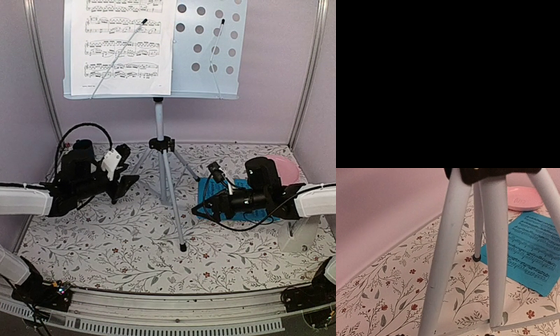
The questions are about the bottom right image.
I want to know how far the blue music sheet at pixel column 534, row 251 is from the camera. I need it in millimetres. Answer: 385
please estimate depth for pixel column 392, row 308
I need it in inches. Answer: 13.5
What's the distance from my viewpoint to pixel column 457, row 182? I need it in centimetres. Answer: 8.4
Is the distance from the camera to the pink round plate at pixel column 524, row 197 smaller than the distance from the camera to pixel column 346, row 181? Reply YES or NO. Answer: NO
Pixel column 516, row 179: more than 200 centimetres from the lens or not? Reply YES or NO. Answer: NO
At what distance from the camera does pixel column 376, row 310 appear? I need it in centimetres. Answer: 34.6
